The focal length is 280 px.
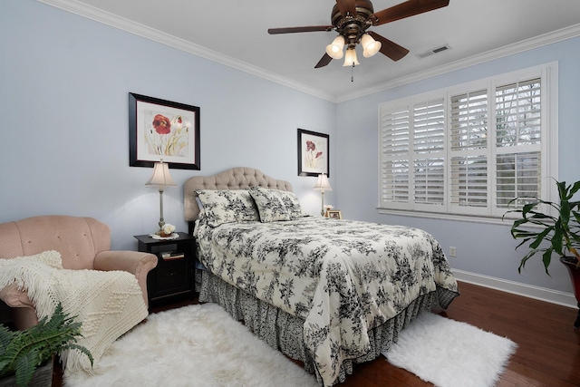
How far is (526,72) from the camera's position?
125 inches

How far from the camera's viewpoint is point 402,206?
4234mm

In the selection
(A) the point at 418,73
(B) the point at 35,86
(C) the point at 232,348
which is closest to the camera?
(C) the point at 232,348

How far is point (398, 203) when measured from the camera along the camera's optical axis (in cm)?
429

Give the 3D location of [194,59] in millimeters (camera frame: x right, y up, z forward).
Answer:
(-1138, 1597, 3359)

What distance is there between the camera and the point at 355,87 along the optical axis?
4633mm

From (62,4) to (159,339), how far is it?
296 cm

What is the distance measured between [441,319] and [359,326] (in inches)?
51.7

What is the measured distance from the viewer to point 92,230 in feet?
8.23

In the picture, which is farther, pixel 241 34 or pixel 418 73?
pixel 418 73

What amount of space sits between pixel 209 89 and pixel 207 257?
2.06 m

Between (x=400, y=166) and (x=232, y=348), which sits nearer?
(x=232, y=348)

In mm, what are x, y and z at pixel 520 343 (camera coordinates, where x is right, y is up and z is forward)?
(1746, -1139, 2137)

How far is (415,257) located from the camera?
225 cm

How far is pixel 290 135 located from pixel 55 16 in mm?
2912

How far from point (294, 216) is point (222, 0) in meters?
2.28

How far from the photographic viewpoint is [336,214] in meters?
4.38

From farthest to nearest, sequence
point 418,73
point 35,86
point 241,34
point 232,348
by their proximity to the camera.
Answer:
point 418,73
point 241,34
point 35,86
point 232,348

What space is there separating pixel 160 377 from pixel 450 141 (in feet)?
13.1

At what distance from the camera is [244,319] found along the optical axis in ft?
7.97

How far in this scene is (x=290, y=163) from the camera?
4434 mm

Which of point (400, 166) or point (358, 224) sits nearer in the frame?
point (358, 224)

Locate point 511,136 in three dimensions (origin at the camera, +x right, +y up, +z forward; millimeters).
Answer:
(2563, 660, 3264)
